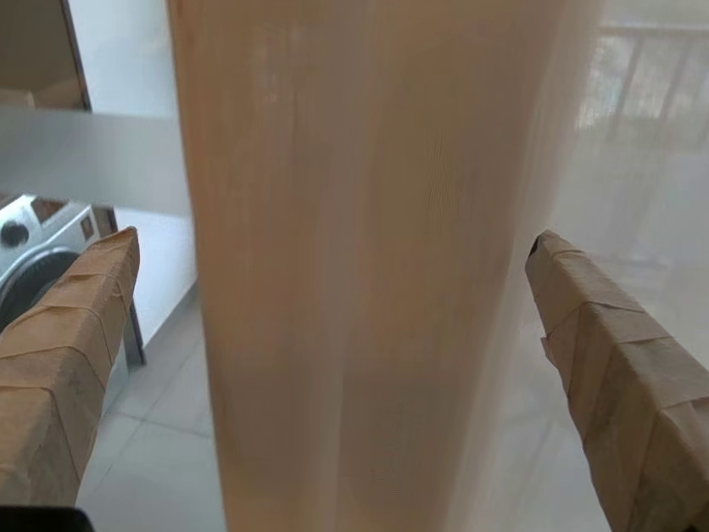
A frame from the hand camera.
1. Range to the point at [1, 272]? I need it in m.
1.149 m.
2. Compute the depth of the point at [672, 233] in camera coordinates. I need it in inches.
17.8 in.
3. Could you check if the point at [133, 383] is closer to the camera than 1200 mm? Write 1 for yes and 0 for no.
0
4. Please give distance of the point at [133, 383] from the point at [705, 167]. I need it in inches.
68.6 in.
